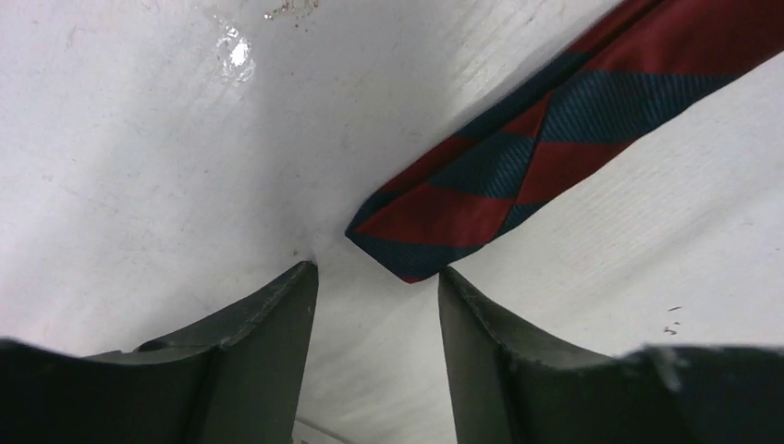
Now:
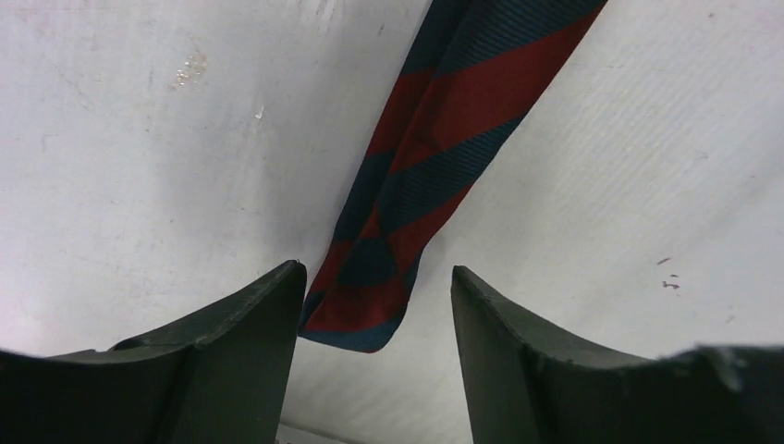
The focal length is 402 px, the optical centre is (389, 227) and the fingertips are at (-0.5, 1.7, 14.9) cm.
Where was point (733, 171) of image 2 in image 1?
[765, 241]
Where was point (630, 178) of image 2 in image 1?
[683, 229]
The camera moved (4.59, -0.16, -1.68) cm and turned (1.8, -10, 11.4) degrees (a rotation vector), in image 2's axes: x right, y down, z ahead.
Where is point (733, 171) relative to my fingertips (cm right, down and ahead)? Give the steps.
Same point in image 1: (765, 241)
Lens distortion: small
Without the rotation = (765, 241) rotated by (-1.8, 10, -11.4) degrees = (918, 159)
Shift in x = 918 - 733 = 185 px
Pixels from centre = 918 - 389 = 529 px
Depth = (focal length * move right - pixels from centre * move ahead) / shift = (402 * 4.59 - 529 * (-1.68)) / 185 = (1845.18 - (-888.72)) / 185 = 2733.9 / 185 = 14.8 cm
Right of the camera ≈ 12.9 cm
Down from the camera ≈ -2.1 cm
Offset = (right, down, depth) - fingertips = (12.9, -2.1, 14.8) - (-0.5, 1.7, 14.9) = (13.4, -3.8, -0.1) cm
Between the fingers? no
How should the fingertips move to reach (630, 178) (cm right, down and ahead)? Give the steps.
Same point in image 1: (683, 229)
Lens distortion: small
Without the rotation = (683, 229) rotated by (-1.8, 10, -11.4) degrees = (801, 168)
Shift in x = 801 - 630 = 171 px
Pixels from centre = 801 - 389 = 412 px
Depth = (focal length * move right - pixels from centre * move ahead) / shift = (402 * 4.59 - 412 * (-1.68)) / 171 = (1845.18 - (-692.16)) / 171 = 2537.34 / 171 = 14.8 cm
Right of the camera ≈ 9.0 cm
Down from the camera ≈ -1.8 cm
Offset = (right, down, depth) - fingertips = (9.0, -1.8, 14.8) - (-0.5, 1.7, 14.9) = (9.5, -3.5, -0.1) cm
Between the fingers? no
